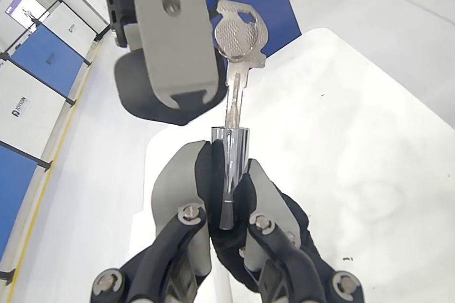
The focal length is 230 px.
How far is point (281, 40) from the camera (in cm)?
63.3
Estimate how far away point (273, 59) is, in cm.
59.7
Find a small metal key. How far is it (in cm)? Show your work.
Pixel: (240, 40)
Edges: (232, 128), (244, 3)
Apparent span = √((244 − 232)² + (128 − 3)²) = 126 px
Actual span ≈ 6.2 cm
Depth = focal length × actual span ÷ apparent span = 230 × 6.2 ÷ 126 = 11.3 cm
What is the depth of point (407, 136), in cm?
33.1
